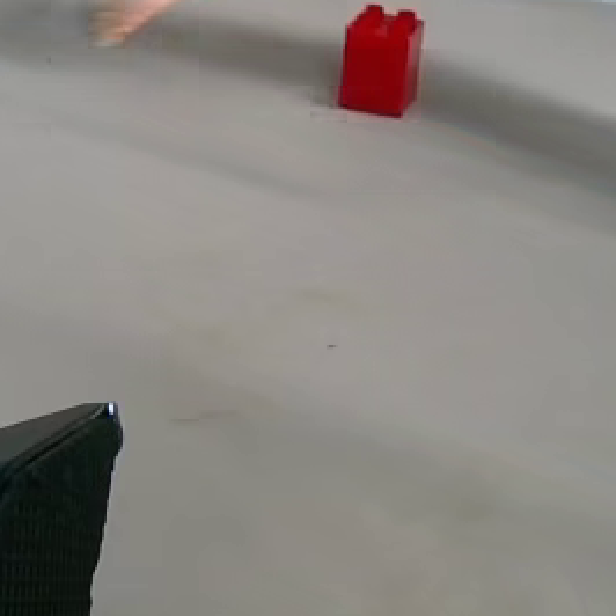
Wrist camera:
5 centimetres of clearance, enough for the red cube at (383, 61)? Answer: yes
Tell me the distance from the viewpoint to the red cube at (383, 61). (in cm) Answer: roughly 42 centimetres
